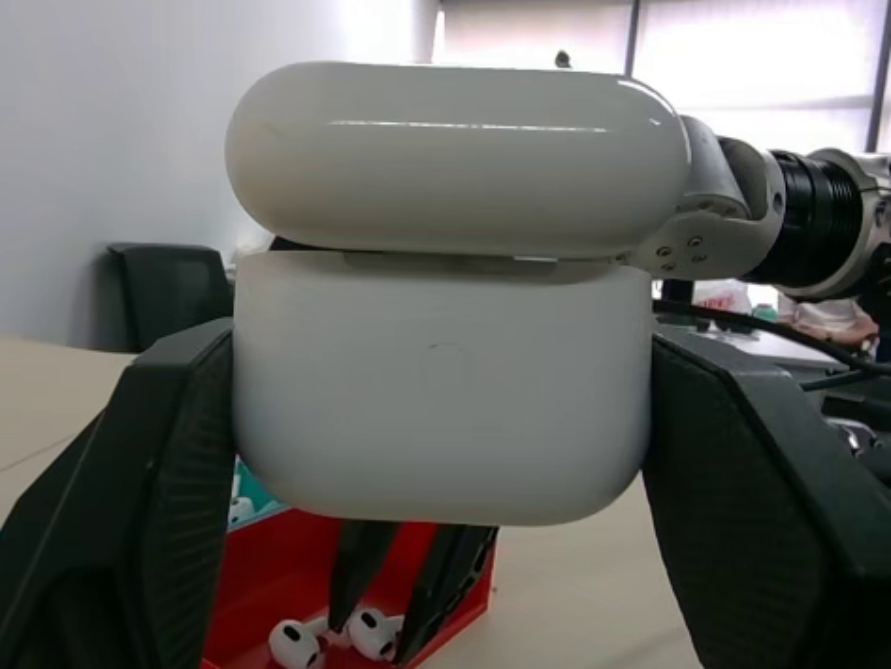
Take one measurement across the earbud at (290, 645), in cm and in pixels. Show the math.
Physical size ≈ 1.8 cm
Opposite edges: (270, 645), (319, 645)
Size in the image = 319 − 270 = 49 px
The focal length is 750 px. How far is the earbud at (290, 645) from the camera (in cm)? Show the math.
Distance = focal length × physical size ÷ size in the image = 750 × 1.8 ÷ 49 = 27.6 cm
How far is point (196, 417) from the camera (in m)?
0.076
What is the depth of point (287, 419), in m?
0.085
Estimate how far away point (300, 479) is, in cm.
8.6
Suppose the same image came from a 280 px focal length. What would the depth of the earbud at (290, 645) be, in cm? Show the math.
Distance = focal length × physical size ÷ size in the image = 280 × 1.8 ÷ 49 = 10.3 cm
